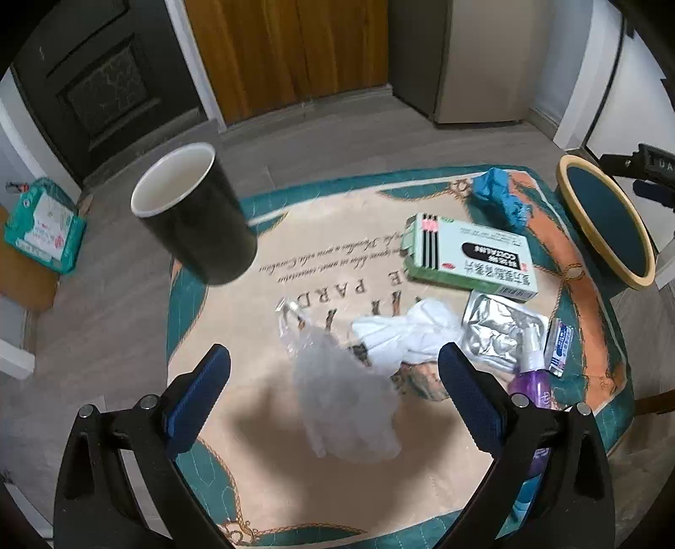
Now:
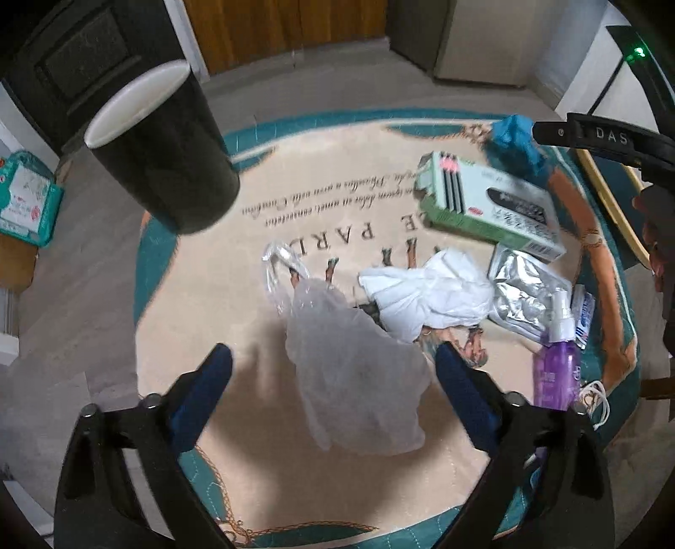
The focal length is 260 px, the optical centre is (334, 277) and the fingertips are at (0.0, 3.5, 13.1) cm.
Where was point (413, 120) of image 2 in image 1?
[403, 183]
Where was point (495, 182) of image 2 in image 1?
[471, 236]
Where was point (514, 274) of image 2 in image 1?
[486, 316]
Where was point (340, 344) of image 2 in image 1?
[334, 376]
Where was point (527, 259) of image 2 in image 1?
[500, 302]
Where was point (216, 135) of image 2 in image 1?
[236, 202]
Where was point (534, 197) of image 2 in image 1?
[508, 245]
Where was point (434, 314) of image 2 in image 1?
[410, 353]
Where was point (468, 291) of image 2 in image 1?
[439, 334]
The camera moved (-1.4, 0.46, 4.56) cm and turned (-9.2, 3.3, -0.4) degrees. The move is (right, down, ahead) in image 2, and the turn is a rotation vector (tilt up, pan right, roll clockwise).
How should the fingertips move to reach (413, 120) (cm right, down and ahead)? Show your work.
Same point in image 1: (403, 183)
Lens distortion: too large to triangulate
Depth: about 21.8 cm
Right of the camera: about 8.0 cm
Down from the camera: about -15.7 cm
From the fingertips = (right, down, depth) - fingertips = (8.0, -15.7, 21.8) - (0.0, 3.5, 13.1) = (8.0, -19.2, 8.7) cm
Between the fingers? no
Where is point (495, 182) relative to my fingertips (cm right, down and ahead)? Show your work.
Same point in image 1: (471, 236)
Lens distortion: too large to triangulate
Depth: about 17.4 cm
Right of the camera: about 13.3 cm
Down from the camera: about -7.8 cm
From the fingertips = (right, down, depth) - fingertips = (13.3, -7.8, 17.4) - (0.0, 3.5, 13.1) = (13.3, -11.3, 4.3) cm
Between the fingers? no
